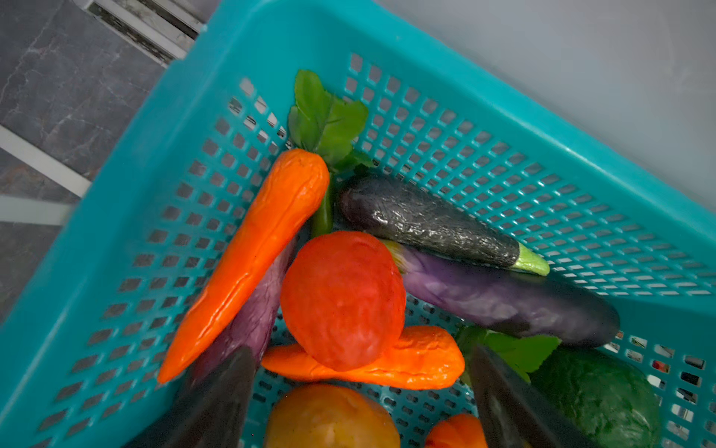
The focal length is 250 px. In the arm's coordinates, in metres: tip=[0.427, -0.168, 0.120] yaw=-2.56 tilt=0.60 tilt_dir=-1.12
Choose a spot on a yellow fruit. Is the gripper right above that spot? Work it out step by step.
Yellow fruit: pixel (324, 416)
Where the gripper would land: (353, 332)
Gap right in the image ≈ -0.014 m
Gap up in the image ≈ -0.053 m
Image right, in the arm's axes = (cos(yaw), sin(yaw)) = (cos(-2.56), sin(-2.56)) = (-0.836, -0.549)
Image up, in the arm's axes = (-sin(yaw), cos(yaw)) = (0.549, -0.836)
Move = gap right * image right + gap up * image up = -0.014 * (-0.836, -0.549) + (-0.053) * (0.549, -0.836) = (-0.017, 0.052) m
Target = tip + move = (0.427, -0.168) + (-0.017, 0.052) = (0.410, -0.116) m
Distance to move = sqrt((-0.017)^2 + 0.052^2) = 0.055 m
Lined up (within 0.02 m)? 0.055 >= 0.02, so no
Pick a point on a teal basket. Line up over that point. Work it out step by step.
Teal basket: pixel (456, 133)
Where the gripper would land: (353, 332)
Gap right in the image ≈ 0.054 m
Gap up in the image ≈ 0.095 m
Image right, in the arm's axes = (cos(yaw), sin(yaw)) = (cos(-2.56), sin(-2.56)) = (-0.836, -0.549)
Image up, in the arm's axes = (-sin(yaw), cos(yaw)) = (0.549, -0.836)
Move = gap right * image right + gap up * image up = 0.054 * (-0.836, -0.549) + 0.095 * (0.549, -0.836) = (0.007, -0.109) m
Target = tip + move = (0.427, -0.168) + (0.007, -0.109) = (0.434, -0.277) m
Distance to move = sqrt(0.007^2 + (-0.109)^2) = 0.109 m
Lined up before moving (within 0.02 m)? 0.109 >= 0.02, so no
